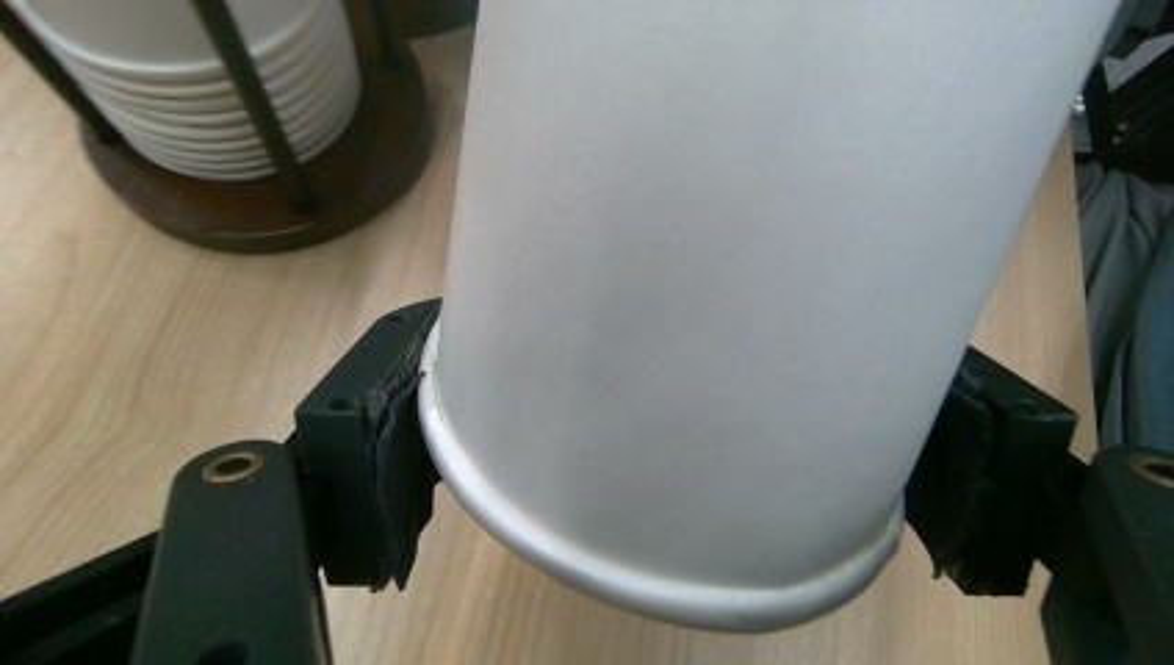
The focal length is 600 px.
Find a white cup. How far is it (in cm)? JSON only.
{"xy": [721, 278], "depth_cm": 5.5}
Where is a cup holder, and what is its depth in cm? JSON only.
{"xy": [264, 195], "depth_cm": 18.7}
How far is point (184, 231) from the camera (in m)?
0.18
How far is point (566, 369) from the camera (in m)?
0.06
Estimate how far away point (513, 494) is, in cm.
7.3
